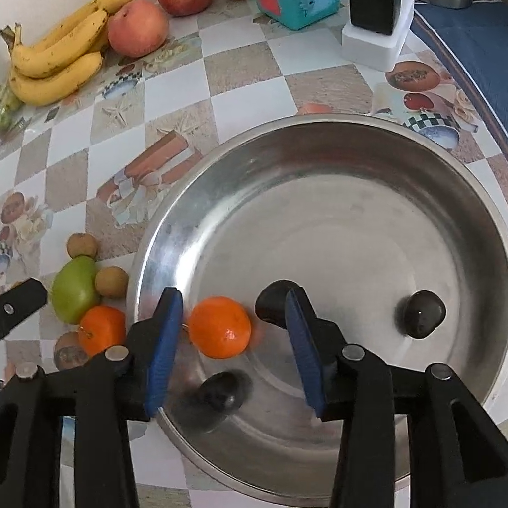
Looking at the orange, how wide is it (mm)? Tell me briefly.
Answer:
In reality, the orange is 38 millimeters wide.
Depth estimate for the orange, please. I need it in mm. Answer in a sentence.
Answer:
The picture puts the orange at a depth of 158 millimeters.
